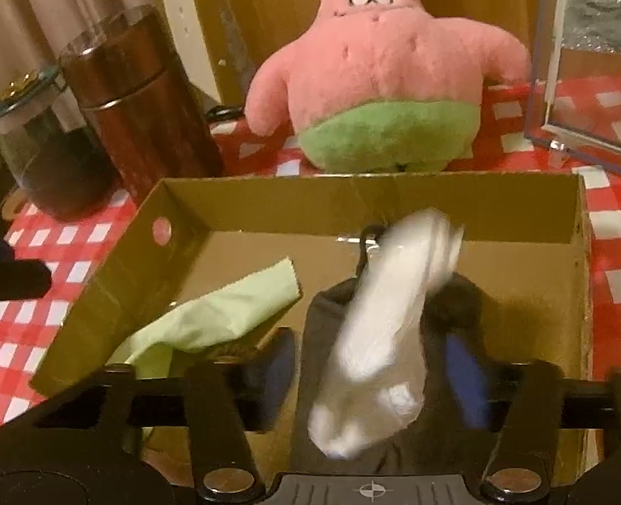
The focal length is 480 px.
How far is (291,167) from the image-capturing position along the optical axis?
47.7cm

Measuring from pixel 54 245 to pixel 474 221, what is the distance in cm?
46.3

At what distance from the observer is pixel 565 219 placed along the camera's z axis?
0.296 metres

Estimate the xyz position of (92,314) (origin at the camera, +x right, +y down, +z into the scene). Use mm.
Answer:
(-168, 48, 349)

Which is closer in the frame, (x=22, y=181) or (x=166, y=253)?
(x=166, y=253)

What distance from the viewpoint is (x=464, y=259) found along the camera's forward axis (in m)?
0.334

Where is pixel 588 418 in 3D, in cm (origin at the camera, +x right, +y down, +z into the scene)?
(5.1, 3.3, 7.8)

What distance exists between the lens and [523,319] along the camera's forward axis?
0.943 feet

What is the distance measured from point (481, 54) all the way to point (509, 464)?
0.364m

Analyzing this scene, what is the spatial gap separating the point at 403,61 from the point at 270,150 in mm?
213

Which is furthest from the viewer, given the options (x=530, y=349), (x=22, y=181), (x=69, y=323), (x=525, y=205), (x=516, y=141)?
(x=22, y=181)

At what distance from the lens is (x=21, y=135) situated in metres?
0.477

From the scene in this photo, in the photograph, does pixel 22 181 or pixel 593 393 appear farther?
pixel 22 181

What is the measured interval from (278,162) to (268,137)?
53 mm

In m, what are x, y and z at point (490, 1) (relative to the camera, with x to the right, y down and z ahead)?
(0.170, -0.244, 0.408)

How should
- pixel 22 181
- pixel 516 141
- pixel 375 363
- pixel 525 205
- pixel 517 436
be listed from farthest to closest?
pixel 22 181
pixel 516 141
pixel 525 205
pixel 375 363
pixel 517 436

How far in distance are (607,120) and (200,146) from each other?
14.90 inches

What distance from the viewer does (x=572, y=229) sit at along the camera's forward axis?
29.9 centimetres

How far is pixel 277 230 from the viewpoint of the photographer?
0.410 metres

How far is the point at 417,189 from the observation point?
0.327m

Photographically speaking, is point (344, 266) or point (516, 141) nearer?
point (344, 266)

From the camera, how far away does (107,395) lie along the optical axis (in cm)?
8.4

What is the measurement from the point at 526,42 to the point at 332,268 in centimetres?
30.6
